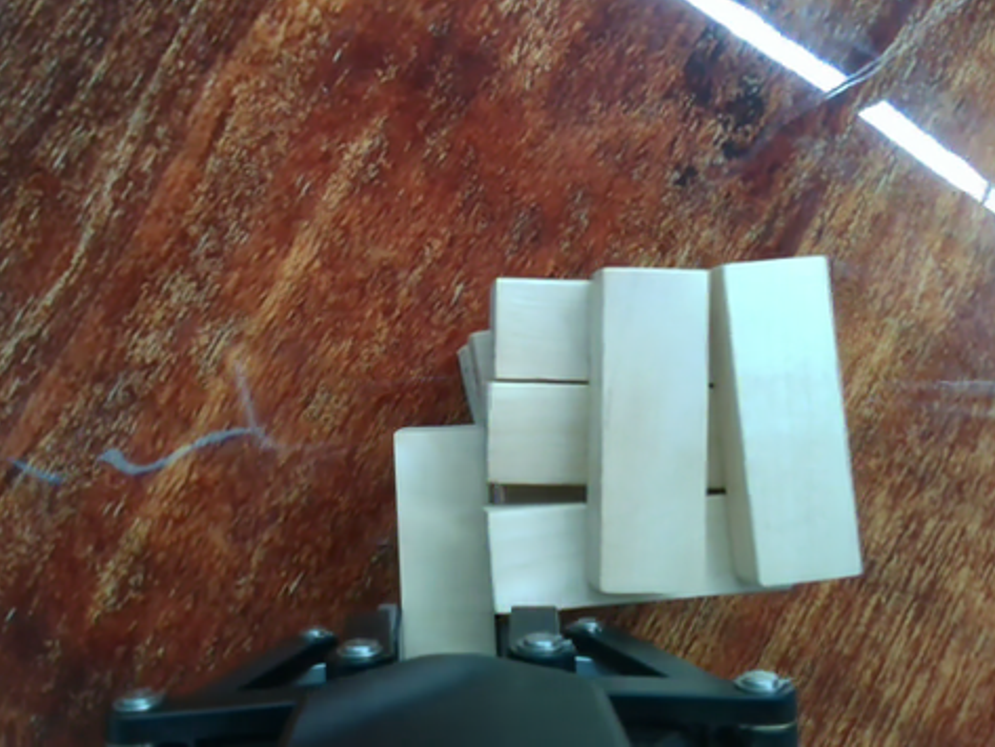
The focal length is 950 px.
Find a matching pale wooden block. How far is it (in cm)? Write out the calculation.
Location: (777, 354)
Endpoints: (763, 263), (799, 580)
Size in pixels = √((799 - 763)² + (580 - 263)²) = 319 px
Real size ≈ 7.4 cm
Depth = focal length × real size / size in pixels = 950 × 7.4 / 319 = 22.0 cm
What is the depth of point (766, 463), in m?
0.222
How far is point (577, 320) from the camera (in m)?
0.233
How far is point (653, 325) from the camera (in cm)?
22.1
